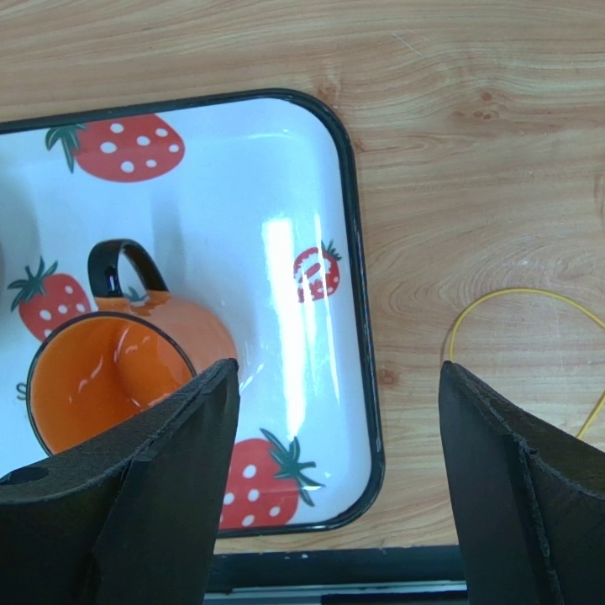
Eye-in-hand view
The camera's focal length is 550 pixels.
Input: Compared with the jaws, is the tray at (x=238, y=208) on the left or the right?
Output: Left.
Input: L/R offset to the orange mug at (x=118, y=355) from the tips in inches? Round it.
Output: Left 5 inches.
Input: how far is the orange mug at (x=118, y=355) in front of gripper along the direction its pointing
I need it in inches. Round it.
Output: About 4 inches.
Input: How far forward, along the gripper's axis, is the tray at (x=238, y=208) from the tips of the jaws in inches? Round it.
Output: About 7 inches.
